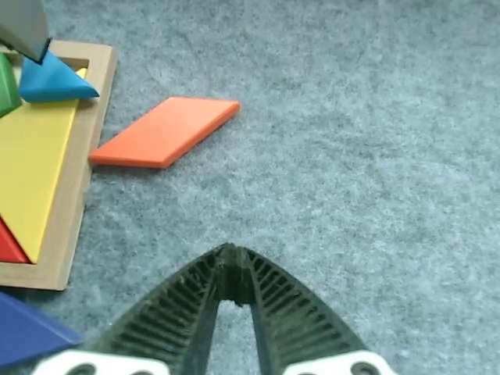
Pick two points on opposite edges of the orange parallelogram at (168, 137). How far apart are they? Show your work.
Physical span: about 2.7 cm
Opposite edges: (150, 111), (181, 155)
Span in the image = sqrt((181 - 150)^2 + (155 - 111)^2) = 54 px
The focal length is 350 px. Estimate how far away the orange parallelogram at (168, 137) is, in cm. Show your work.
Distance from the camera = focal length * physical span / span in the image = 350 * 2.7 / 54 = 17.5 cm
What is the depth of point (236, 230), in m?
0.165
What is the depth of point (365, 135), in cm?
18.2
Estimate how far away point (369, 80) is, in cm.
19.2
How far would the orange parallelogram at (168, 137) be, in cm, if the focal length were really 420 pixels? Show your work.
Distance from the camera = focal length * physical span / span in the image = 420 * 2.7 / 54 = 21.0 cm
